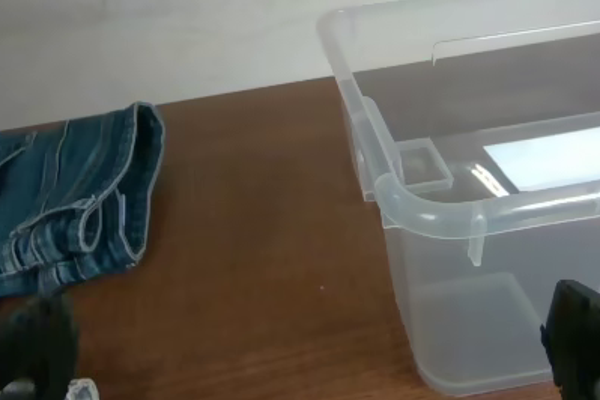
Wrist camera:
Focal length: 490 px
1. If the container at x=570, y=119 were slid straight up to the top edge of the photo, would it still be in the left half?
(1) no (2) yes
(1)
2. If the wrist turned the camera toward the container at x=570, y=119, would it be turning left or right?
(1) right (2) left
(1)
